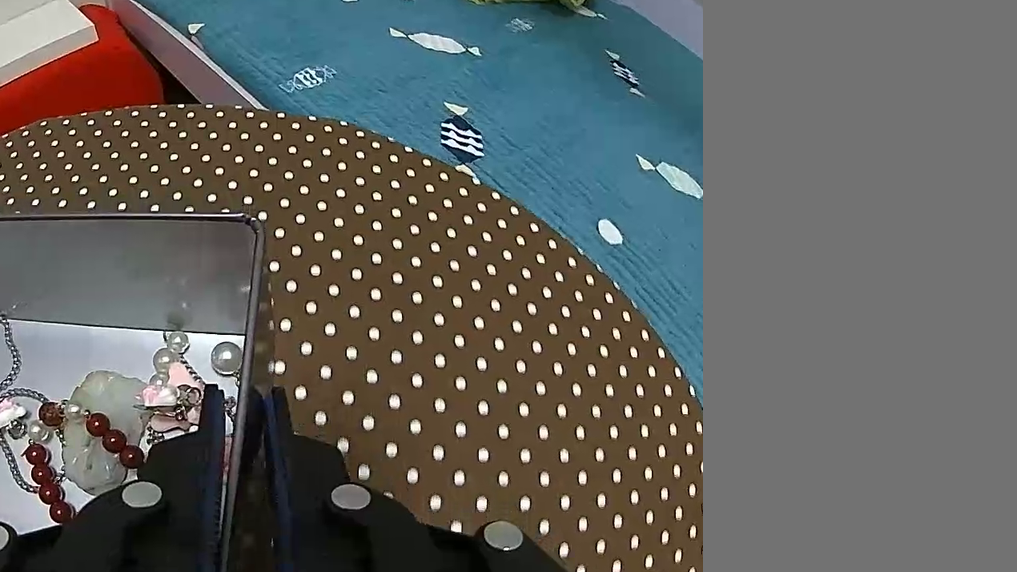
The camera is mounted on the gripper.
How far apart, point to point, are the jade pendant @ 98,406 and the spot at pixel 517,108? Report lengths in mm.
774 mm
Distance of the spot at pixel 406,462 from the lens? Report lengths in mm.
159 mm
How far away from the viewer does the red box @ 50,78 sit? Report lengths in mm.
879 mm
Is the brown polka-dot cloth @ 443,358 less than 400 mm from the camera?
yes
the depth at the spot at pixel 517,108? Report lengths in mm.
747 mm
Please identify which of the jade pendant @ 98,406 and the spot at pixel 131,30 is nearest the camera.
the jade pendant @ 98,406
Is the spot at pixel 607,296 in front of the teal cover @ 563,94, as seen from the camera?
yes
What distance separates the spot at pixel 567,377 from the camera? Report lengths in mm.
181 mm
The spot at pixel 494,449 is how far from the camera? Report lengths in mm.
163 mm
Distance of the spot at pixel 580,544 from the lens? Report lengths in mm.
145 mm
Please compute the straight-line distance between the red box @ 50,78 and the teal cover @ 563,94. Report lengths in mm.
1056 mm
